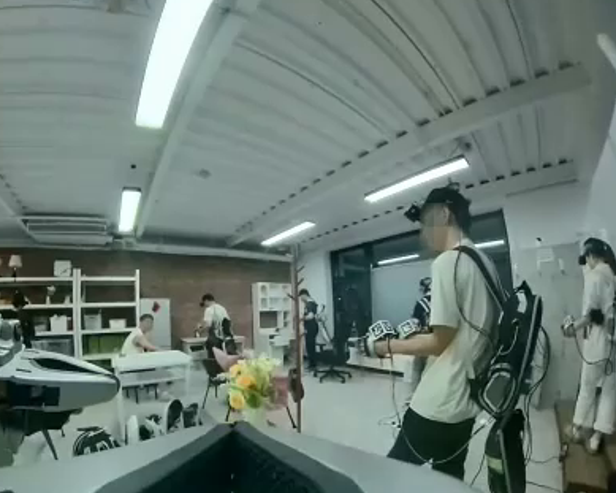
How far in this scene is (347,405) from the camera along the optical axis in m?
2.653

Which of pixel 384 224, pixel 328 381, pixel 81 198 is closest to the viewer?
pixel 81 198

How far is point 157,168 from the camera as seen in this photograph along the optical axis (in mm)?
2037

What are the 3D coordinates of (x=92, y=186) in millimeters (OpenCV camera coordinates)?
(-2550, -929, 2248)

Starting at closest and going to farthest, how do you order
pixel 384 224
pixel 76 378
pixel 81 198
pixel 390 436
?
pixel 76 378, pixel 390 436, pixel 81 198, pixel 384 224

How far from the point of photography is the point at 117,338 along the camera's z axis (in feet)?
9.546

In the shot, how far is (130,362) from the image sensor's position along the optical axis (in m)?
1.659

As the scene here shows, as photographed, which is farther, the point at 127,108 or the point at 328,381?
the point at 328,381

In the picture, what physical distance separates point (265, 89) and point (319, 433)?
3068 millimetres

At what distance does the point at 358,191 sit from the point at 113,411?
4515mm

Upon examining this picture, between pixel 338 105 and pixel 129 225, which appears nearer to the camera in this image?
pixel 338 105

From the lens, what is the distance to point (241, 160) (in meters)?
2.648

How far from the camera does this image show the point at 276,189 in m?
3.402

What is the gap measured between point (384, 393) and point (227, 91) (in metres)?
3.845

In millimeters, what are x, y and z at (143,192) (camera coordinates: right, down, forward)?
(-2070, -820, 2695)

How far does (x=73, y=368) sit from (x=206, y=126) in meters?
2.345

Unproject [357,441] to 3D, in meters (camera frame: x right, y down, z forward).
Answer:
(0.570, 1.710, 1.800)

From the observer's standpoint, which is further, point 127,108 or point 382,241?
point 382,241

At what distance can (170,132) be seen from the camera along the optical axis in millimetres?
1724

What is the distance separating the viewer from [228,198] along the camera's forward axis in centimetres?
343.4

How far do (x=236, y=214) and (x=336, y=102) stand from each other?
2.489 m

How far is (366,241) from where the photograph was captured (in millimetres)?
5167

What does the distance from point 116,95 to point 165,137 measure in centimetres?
56.2
